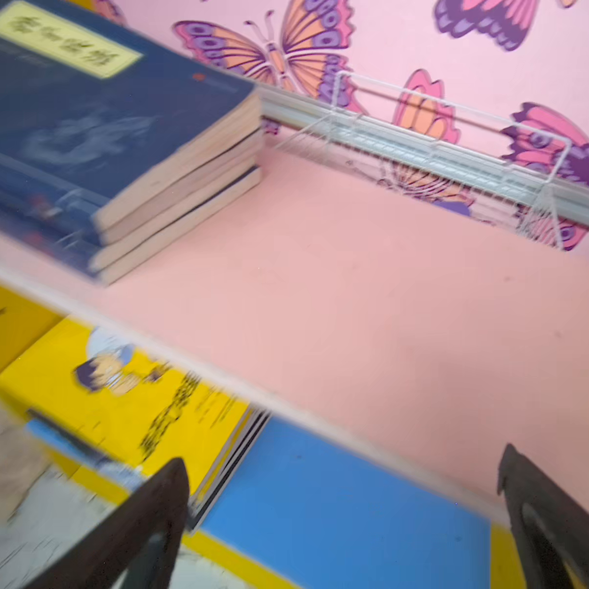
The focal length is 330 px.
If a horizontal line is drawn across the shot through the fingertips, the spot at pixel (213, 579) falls below it.
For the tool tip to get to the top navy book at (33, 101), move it 16 centimeters to the left, 9 centimeters up and 14 centimeters forward.
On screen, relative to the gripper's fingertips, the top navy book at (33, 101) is higher.
